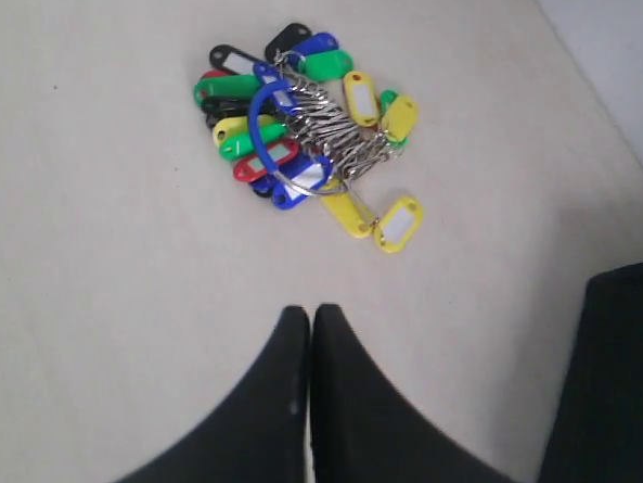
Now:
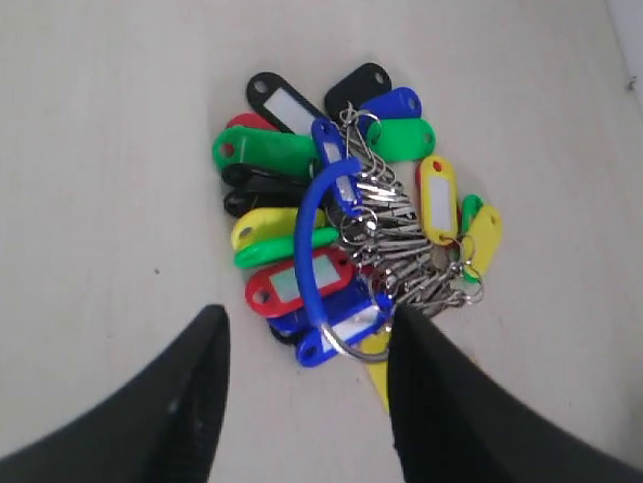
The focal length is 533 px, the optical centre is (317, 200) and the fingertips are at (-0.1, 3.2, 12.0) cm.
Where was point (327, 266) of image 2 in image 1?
[282, 148]
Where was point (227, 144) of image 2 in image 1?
[202, 91]
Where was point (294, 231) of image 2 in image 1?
[248, 125]
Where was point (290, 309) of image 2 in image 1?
[261, 174]
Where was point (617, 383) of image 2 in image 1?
[542, 199]
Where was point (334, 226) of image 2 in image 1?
[281, 124]
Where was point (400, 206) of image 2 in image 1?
[328, 105]
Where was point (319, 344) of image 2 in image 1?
[285, 192]
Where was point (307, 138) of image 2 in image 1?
[250, 75]
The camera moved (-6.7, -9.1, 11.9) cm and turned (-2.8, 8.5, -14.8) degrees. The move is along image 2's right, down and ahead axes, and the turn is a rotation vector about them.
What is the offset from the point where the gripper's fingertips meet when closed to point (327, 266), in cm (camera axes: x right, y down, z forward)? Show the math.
Same point in image 1: (282, 148)
Lens distortion: small
Without the rotation = (282, 148) rotated by (2.8, -8.5, 14.8) degrees = (220, 103)
Shift in y = 103 − 266 = -163 px
Pixels from centre = 103 − 200 = -97 px
Depth = (focal length × move down − pixels from centre × move ahead) ÷ shift = (533 × (-9.1) − (-97) × 11.9) ÷ (-163) = (-4850.3 − (-1154.3)) ÷ (-163) = -3696 ÷ (-163) = 22.7 cm
Right of the camera = (x − centre x) × depth ÷ focal length = (327 − 317) × 22.7 ÷ 533 = 0.4 cm
Down from the camera = (y − centre y) × depth ÷ focal length = (266 − 200) × 22.7 ÷ 533 = 2.8 cm
From the fingertips = (right, down, depth) − fingertips = (0.4, 2.8, 22.7) − (-0.1, 3.2, 12.0) = (0.5, -0.4, 10.7) cm
Between the fingers? no
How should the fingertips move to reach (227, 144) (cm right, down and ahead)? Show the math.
Same point in image 1: (202, 91)
Lens distortion: small
Without the rotation = (202, 91) rotated by (2.8, -8.5, 14.8) degrees = (152, 21)
Shift in y = 21 − 144 = -123 px
Pixels from centre = 21 − 200 = -179 px
Depth = (focal length × move down − pixels from centre × move ahead) ÷ shift = (533 × (-9.1) − (-179) × 11.9) ÷ (-123) = (-4850.3 − (-2130.1)) ÷ (-123) = -2720.2 ÷ (-123) = 22.1 cm
Right of the camera = (x − centre x) × depth ÷ focal length = (227 − 317) × 22.1 ÷ 533 = -3.7 cm
Down from the camera = (y − centre y) × depth ÷ focal length = (144 − 200) × 22.1 ÷ 533 = -2.3 cm
From the fingertips = (right, down, depth) − fingertips = (-3.7, -2.3, 22.1) − (-0.1, 3.2, 12.0) = (-3.6, -5.5, 10.1) cm
Between the fingers? no
